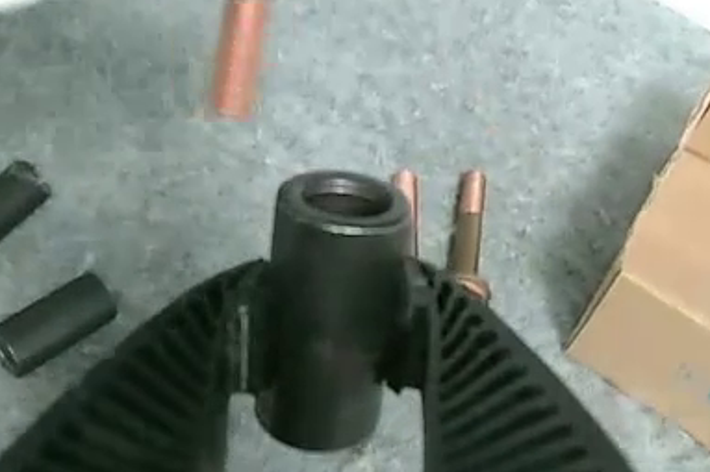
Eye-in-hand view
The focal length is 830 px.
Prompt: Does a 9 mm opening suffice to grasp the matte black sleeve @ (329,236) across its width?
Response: No.

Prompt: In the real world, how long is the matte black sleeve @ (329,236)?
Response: 40 mm.

